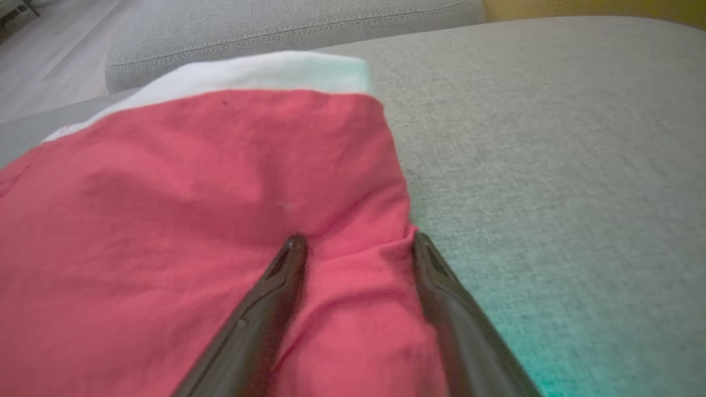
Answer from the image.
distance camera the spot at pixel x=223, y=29 About 335 millimeters
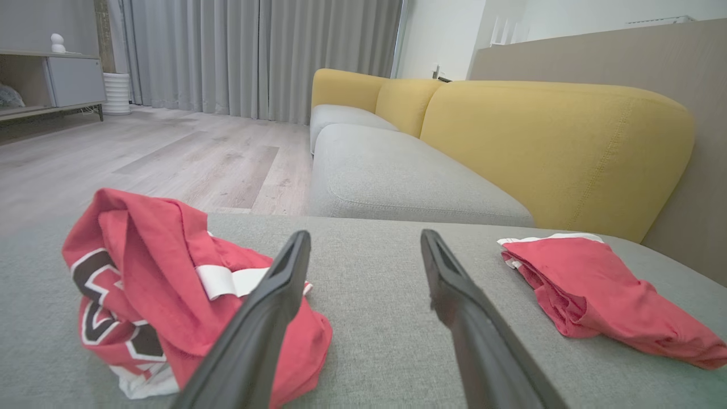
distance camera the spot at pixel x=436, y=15 About 2253 millimeters
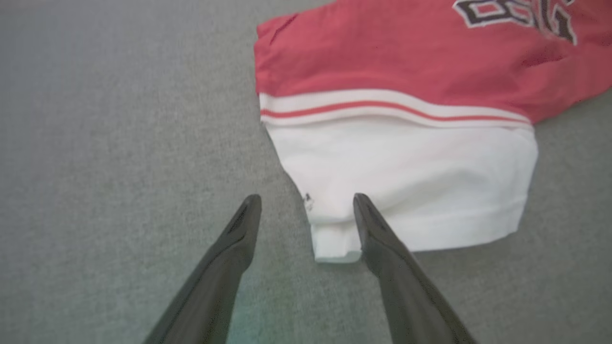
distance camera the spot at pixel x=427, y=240 About 103 millimeters
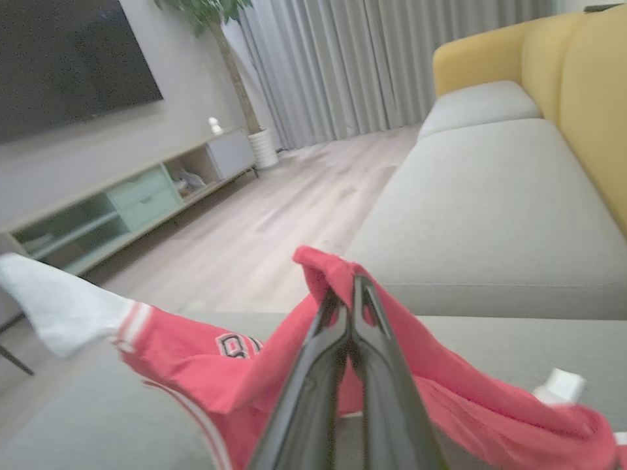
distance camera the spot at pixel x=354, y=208 About 1867 millimeters
